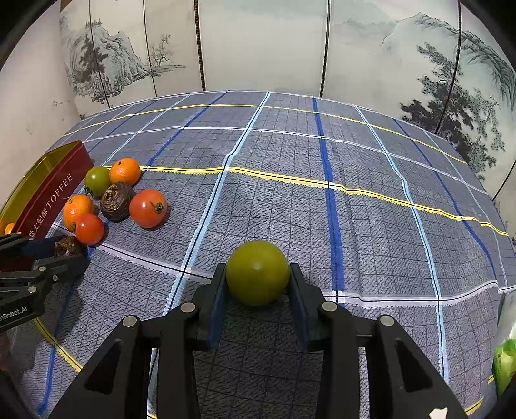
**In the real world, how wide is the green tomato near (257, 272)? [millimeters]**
33 mm

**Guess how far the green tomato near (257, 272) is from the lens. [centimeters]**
9.3 cm

